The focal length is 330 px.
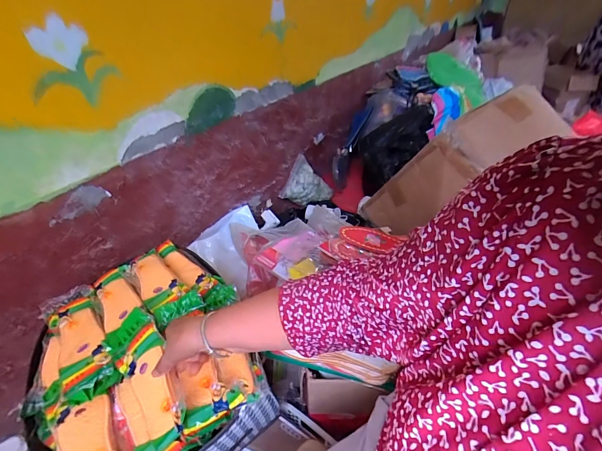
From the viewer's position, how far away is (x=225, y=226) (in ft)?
3.608

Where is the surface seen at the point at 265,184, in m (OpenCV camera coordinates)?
(-0.147, -0.168, 1.348)

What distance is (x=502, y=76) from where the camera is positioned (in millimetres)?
1832

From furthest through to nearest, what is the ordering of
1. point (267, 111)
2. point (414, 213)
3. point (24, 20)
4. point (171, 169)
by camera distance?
1. point (267, 111)
2. point (171, 169)
3. point (414, 213)
4. point (24, 20)

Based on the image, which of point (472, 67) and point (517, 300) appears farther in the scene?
point (472, 67)

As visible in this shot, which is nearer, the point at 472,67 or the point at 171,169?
the point at 171,169

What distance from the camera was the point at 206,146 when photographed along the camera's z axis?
104.4 centimetres

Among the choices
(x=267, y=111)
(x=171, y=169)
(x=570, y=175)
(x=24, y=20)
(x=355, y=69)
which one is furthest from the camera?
(x=355, y=69)

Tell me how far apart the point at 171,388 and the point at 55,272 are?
51.7cm

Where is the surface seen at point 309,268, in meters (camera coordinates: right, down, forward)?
(0.016, 0.085, 0.637)

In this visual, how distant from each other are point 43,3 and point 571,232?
2.832 feet

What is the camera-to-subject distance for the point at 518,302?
18.4cm

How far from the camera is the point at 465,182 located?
712mm

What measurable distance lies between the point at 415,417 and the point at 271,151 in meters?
1.228

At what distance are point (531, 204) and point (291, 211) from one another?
3.732 feet

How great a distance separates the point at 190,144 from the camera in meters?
0.995

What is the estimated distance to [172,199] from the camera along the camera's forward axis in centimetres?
99.9

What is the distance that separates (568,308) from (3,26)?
0.925 meters

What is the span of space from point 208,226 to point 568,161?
105.1cm

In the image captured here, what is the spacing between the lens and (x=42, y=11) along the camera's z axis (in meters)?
0.614

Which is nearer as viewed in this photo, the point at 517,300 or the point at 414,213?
the point at 517,300

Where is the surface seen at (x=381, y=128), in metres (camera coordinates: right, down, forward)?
(0.370, -0.447, 1.500)

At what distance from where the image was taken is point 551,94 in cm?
214.8
